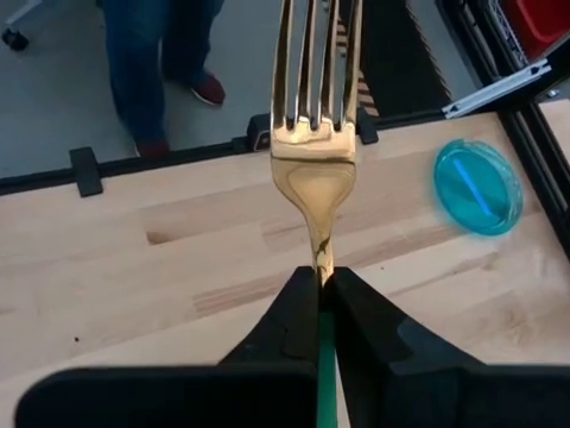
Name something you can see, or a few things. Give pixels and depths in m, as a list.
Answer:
- bowl [476,188]: 0.598 m

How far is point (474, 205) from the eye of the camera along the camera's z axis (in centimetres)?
58.4

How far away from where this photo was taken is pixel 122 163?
1.496 ft

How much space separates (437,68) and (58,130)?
5.580ft

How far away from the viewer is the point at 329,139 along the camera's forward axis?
11.0 centimetres

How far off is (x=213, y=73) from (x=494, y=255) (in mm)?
1288

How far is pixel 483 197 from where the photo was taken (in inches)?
23.43

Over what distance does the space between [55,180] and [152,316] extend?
18.9cm

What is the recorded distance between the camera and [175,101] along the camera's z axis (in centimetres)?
143.8

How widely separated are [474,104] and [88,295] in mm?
613

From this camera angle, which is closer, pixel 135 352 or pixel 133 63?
pixel 135 352

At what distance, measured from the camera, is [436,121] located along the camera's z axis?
0.62 metres

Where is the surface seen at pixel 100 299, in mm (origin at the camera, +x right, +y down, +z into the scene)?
(-195, 89, 400)

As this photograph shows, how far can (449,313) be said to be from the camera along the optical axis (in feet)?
1.69

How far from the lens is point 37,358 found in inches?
14.48

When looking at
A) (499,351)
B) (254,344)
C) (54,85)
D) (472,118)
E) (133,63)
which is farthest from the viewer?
(54,85)

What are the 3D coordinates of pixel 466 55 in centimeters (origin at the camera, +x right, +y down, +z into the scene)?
(33.3, -29.2, 70.8)

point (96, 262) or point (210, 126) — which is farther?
point (210, 126)
